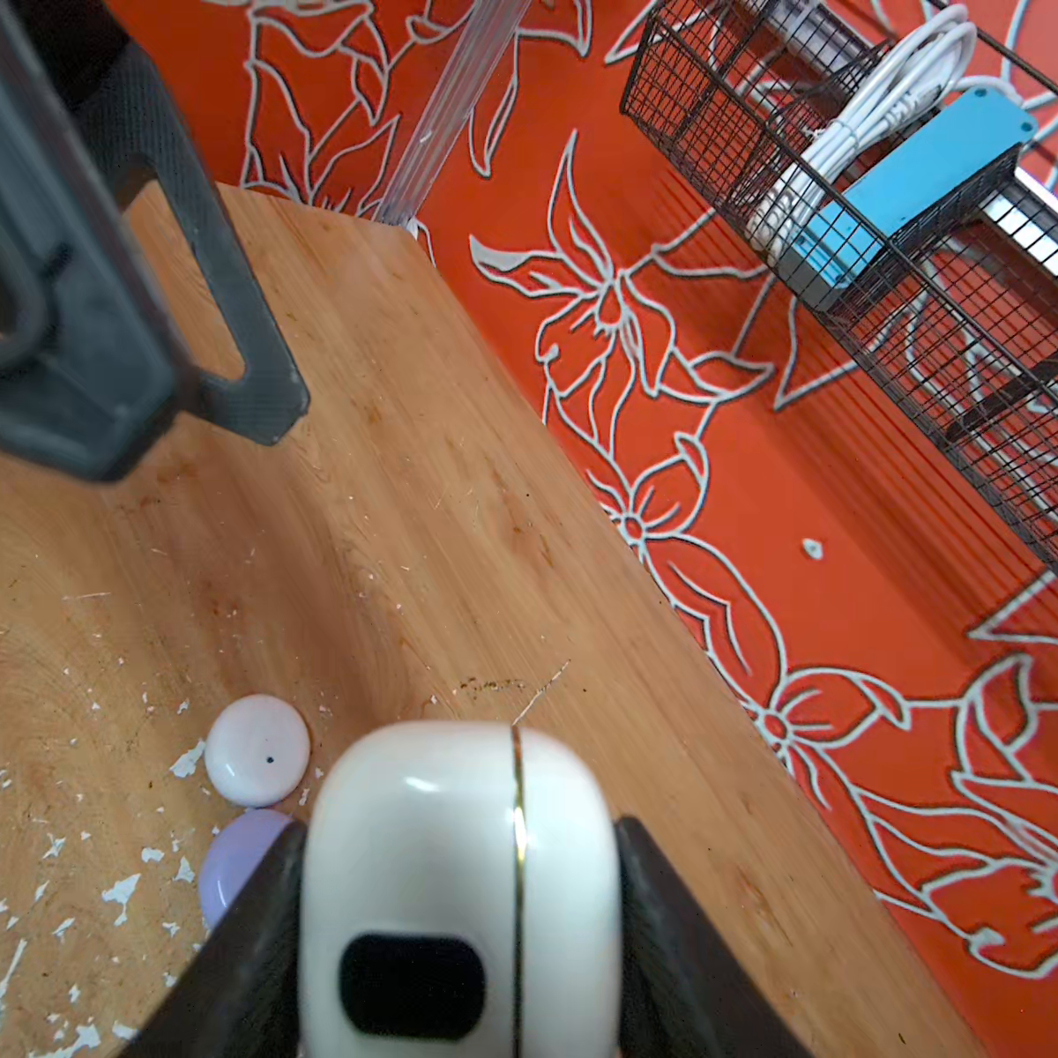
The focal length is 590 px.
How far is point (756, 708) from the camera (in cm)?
61.1
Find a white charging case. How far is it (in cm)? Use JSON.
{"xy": [460, 897], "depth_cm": 7.5}
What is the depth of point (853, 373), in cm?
51.7
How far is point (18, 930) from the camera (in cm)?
21.8
